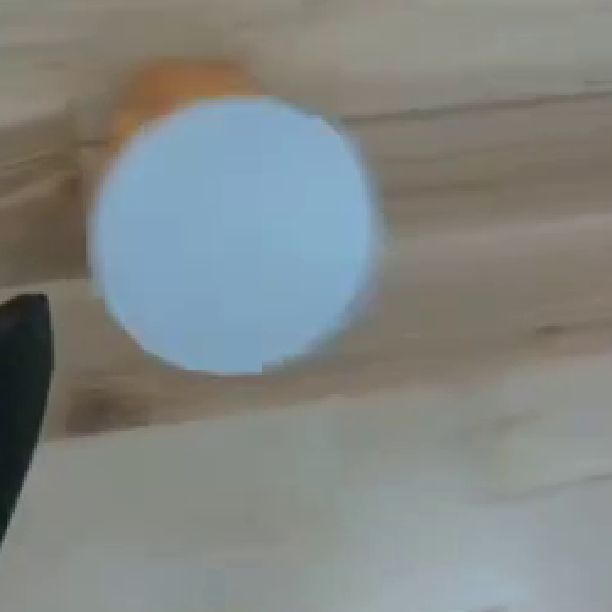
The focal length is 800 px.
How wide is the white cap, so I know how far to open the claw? Roughly 4.6 centimetres
